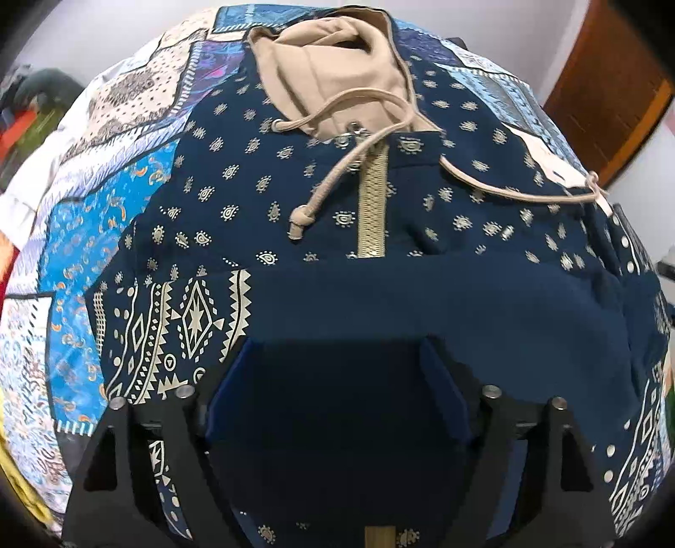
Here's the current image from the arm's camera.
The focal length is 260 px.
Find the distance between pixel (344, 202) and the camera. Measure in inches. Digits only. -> 6
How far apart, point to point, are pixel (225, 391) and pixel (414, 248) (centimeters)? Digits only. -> 12
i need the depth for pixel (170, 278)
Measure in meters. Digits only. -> 0.16
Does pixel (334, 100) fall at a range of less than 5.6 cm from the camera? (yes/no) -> No.
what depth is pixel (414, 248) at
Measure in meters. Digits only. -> 0.14
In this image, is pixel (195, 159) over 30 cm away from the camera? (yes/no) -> No.
